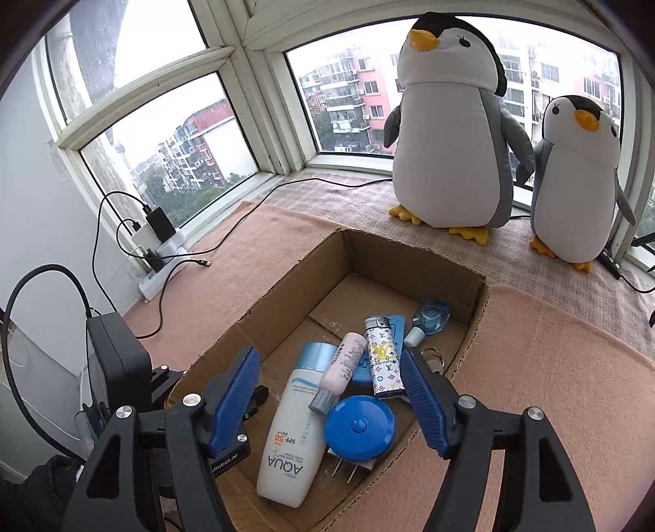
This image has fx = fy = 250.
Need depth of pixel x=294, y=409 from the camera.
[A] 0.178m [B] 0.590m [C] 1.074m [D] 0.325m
A
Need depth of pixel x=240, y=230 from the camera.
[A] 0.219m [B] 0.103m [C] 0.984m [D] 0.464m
D
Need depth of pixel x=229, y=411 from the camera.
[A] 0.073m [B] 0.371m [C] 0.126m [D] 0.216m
A
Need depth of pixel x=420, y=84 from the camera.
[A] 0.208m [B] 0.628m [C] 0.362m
A
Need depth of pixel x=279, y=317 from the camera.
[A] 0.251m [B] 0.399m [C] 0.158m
A
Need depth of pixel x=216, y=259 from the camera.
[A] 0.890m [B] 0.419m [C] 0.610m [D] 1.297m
B
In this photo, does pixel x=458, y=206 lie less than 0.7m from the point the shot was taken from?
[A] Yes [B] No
A
